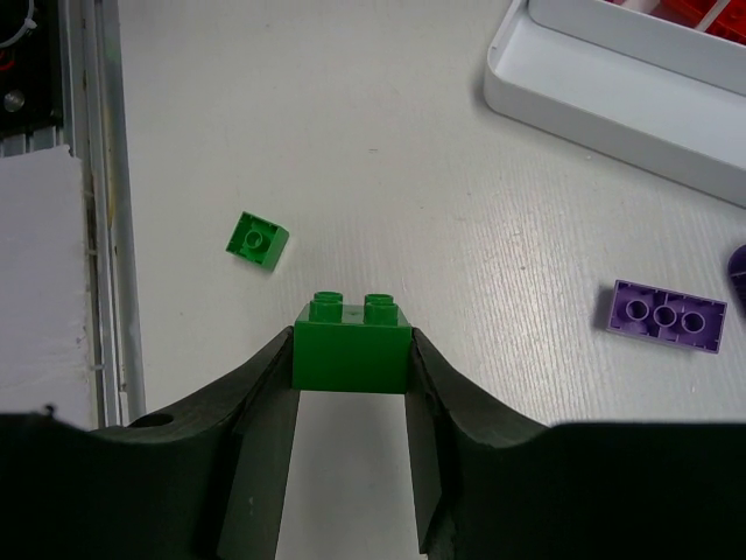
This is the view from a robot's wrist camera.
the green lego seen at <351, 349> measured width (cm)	3.2
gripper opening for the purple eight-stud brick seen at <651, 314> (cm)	3.2
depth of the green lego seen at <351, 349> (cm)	12.6
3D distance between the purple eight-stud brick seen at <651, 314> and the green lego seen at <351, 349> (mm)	236
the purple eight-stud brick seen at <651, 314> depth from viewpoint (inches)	11.0
